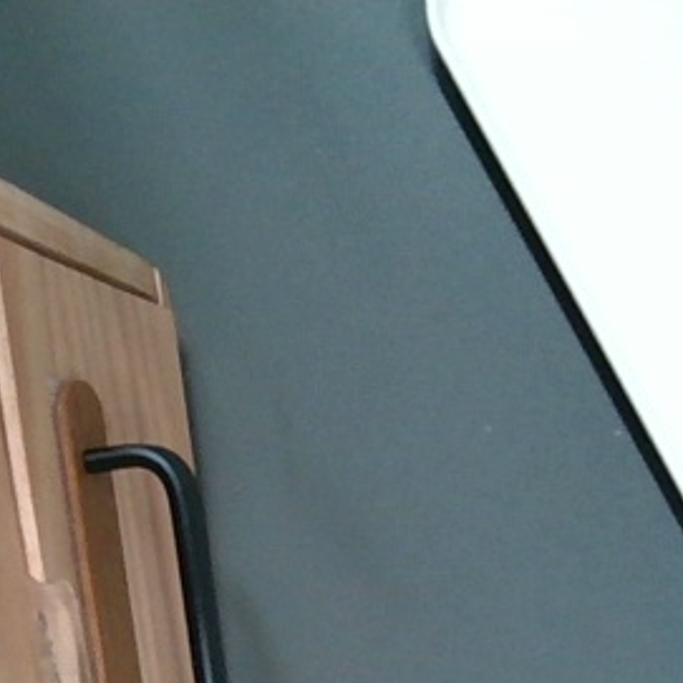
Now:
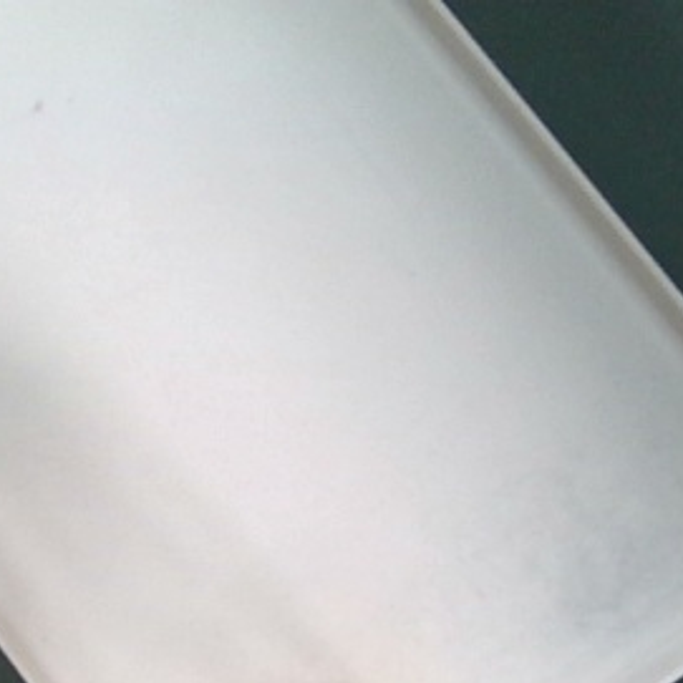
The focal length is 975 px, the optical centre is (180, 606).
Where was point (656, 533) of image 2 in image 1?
out of view
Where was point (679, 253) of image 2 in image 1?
out of view
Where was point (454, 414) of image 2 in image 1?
out of view
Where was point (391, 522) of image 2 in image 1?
out of view
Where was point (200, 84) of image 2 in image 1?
out of view
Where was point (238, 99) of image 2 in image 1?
out of view
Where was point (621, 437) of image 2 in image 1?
out of view
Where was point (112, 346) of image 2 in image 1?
out of view
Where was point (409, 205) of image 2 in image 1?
out of view
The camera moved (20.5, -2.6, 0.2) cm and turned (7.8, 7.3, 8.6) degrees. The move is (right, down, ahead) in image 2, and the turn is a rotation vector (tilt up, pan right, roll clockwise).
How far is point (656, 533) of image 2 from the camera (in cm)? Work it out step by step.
Match in image 1: out of view, so can't triangulate
Depth by eye ~ 34.4 cm
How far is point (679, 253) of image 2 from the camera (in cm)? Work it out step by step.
Match in image 1: out of view, so can't triangulate
Depth by eye ~ 33.7 cm
